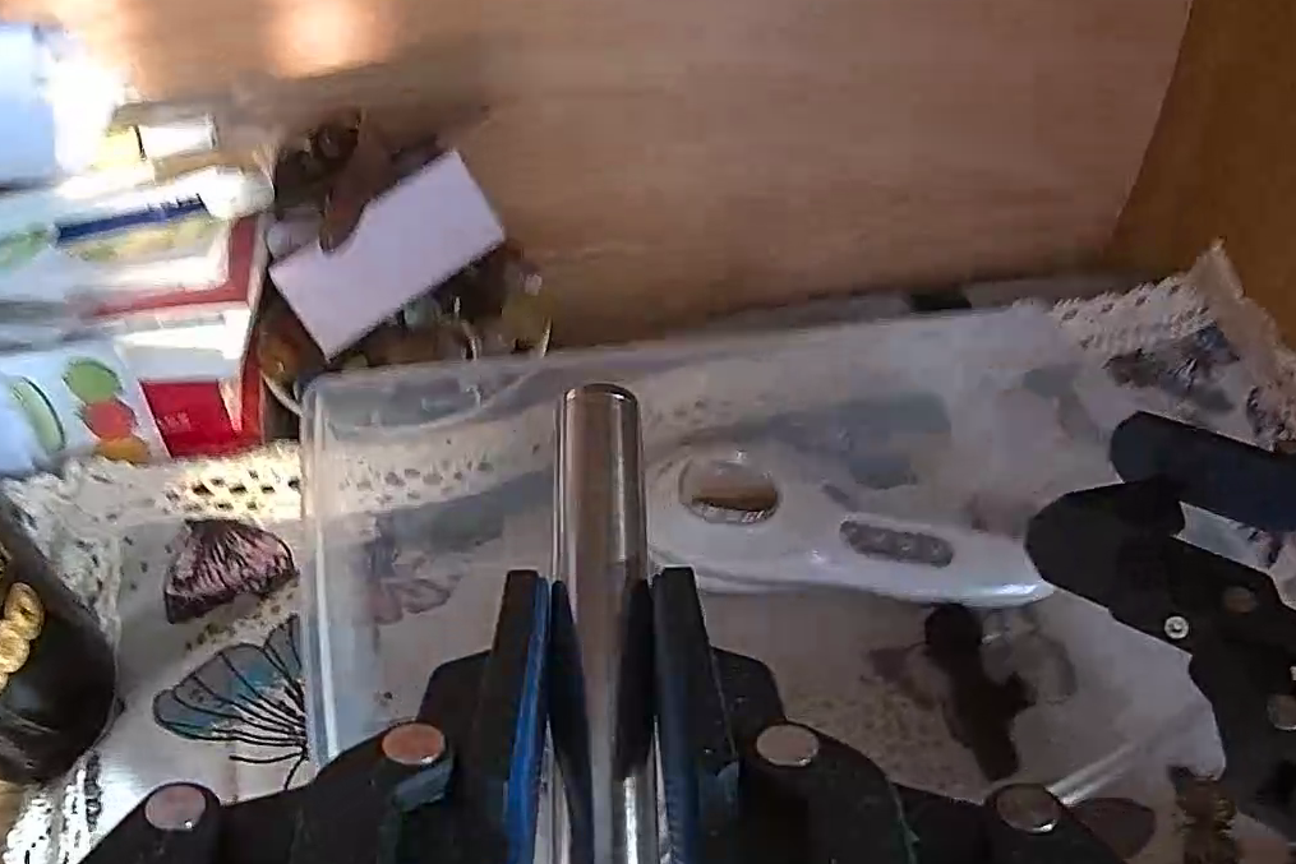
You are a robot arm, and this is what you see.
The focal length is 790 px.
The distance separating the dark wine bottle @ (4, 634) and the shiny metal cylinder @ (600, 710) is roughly 16.1cm.
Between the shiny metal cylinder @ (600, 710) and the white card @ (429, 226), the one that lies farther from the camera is the white card.
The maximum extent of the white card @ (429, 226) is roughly 7.0cm.
